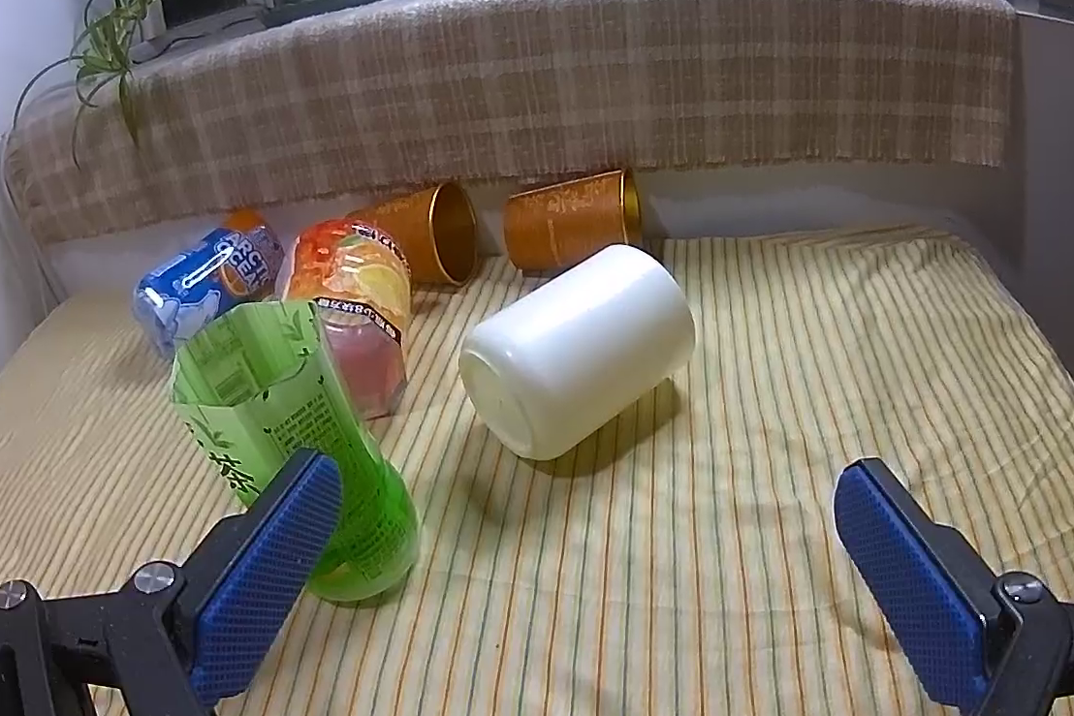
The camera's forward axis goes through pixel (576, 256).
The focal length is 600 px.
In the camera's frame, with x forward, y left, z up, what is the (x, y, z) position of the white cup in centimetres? (25.2, 0.1, -3.0)
